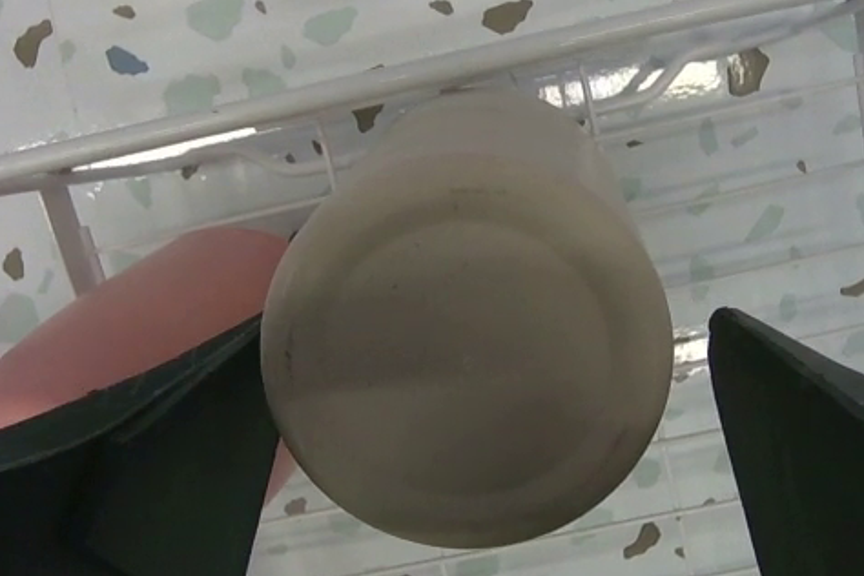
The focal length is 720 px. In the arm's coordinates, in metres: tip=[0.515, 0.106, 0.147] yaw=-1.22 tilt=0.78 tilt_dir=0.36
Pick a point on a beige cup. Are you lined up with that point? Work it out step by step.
Beige cup: at (465, 330)
Going straight down, the gripper lands at: (499, 326)
Offset right in the image: about -0.005 m
Offset up in the image: about 0.010 m
Image right, in the arm's axes = (cos(yaw), sin(yaw)) = (cos(-1.22), sin(-1.22)) = (0.344, -0.939)
Image up, in the arm's axes = (-sin(yaw), cos(yaw)) = (0.939, 0.344)
Move = offset right * image right + offset up * image up = -0.005 * (0.344, -0.939) + 0.010 * (0.939, 0.344) = (0.008, 0.008) m
Goal = tip + move = (0.515, 0.106) + (0.008, 0.008) = (0.523, 0.114) m
Distance to move = sqrt(0.008^2 + 0.008^2) = 0.011 m
Lined up (within 0.02 m)? 0.011 < 0.02, so yes
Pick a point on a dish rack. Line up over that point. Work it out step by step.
Dish rack: at (770, 219)
Going straight down, the gripper lands at: (499, 326)
Offset right in the image: about 0.101 m
Offset up in the image: about 0.014 m
Image right, in the arm's axes = (cos(yaw), sin(yaw)) = (cos(-1.22), sin(-1.22)) = (0.344, -0.939)
Image up, in the arm's axes = (-sin(yaw), cos(yaw)) = (0.939, 0.344)
Move = offset right * image right + offset up * image up = 0.101 * (0.344, -0.939) + 0.014 * (0.939, 0.344) = (0.048, -0.090) m
Goal = tip + move = (0.515, 0.106) + (0.048, -0.090) = (0.563, 0.016) m
Distance to move = sqrt(0.048^2 + (-0.090)^2) = 0.102 m
Lined up to begin with (within 0.02 m)? 0.102 >= 0.02, so no
